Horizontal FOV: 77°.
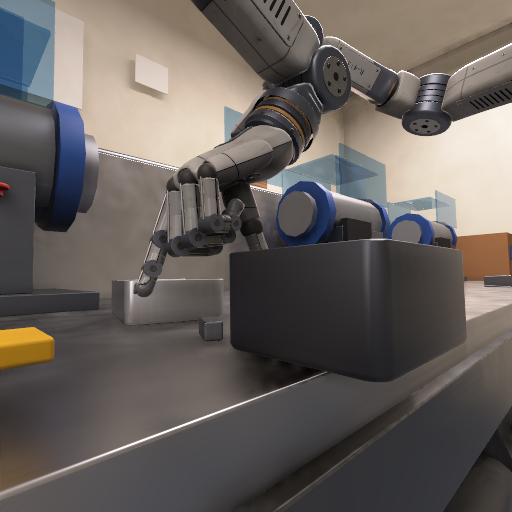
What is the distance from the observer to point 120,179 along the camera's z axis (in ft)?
3.030

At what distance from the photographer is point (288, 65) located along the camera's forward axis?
28.7 centimetres

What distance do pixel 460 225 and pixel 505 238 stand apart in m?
0.882

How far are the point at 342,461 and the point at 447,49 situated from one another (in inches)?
149.00

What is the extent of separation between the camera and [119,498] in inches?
3.89

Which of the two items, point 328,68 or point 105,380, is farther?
point 328,68

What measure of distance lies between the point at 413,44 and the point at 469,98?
3.058 m

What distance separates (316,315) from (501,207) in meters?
3.165

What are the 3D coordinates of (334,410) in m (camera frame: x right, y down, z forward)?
(0.043, 0.085, 0.178)

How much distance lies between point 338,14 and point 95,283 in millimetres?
2765

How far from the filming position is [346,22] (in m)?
2.586

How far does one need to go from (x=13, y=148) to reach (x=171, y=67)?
79.65 inches

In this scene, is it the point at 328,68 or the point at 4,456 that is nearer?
the point at 4,456

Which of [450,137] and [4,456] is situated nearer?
[4,456]

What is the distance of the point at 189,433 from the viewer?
11.6 cm

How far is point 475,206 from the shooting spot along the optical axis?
108.41 inches

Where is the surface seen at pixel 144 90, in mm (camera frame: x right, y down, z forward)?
(-713, -1059, 2064)

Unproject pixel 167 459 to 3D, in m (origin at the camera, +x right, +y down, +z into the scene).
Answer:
(-0.030, 0.069, 0.110)

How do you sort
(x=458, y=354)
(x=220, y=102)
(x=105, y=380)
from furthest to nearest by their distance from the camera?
(x=220, y=102), (x=458, y=354), (x=105, y=380)

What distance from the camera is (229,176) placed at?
0.241 meters

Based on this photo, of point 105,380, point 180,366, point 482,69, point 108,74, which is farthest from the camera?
point 108,74

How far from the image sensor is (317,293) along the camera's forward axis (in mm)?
176

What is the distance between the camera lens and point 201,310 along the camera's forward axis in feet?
1.283
